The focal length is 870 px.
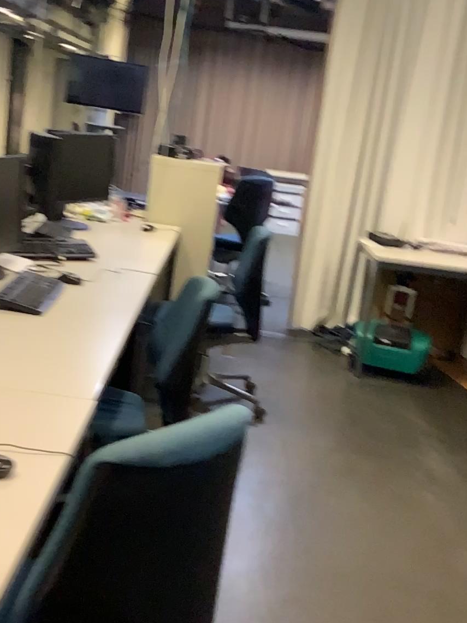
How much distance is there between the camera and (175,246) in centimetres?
455

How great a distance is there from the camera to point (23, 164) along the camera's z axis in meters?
3.65

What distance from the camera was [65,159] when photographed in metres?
4.48

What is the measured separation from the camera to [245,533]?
307 centimetres

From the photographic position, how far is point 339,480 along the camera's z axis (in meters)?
3.67

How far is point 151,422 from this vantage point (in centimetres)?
301

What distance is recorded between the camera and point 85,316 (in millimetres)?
2776

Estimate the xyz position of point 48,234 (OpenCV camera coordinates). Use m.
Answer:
(-0.78, -0.33, 3.62)

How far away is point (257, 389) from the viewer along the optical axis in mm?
4676

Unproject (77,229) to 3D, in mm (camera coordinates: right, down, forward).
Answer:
(-739, -386, 4084)

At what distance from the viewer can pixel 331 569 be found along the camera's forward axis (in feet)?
9.53
